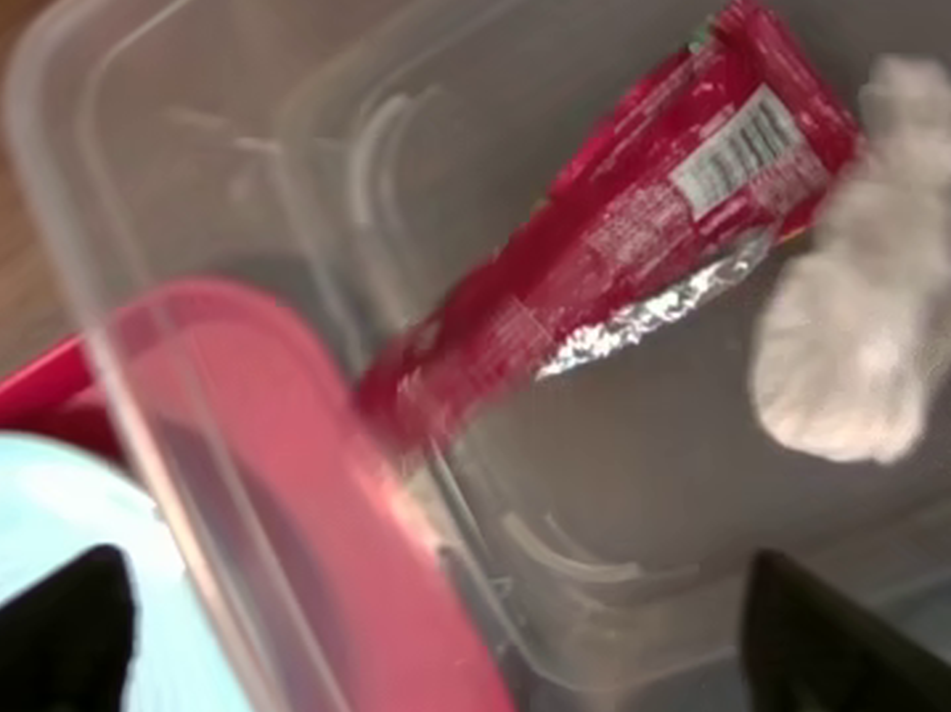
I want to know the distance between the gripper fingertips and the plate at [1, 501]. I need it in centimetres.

24 centimetres

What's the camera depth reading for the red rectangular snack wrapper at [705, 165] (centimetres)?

20 centimetres

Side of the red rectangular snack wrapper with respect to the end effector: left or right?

right

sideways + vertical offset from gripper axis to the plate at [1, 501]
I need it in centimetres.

left by 14 centimetres, down by 11 centimetres

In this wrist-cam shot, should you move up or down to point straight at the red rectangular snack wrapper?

up

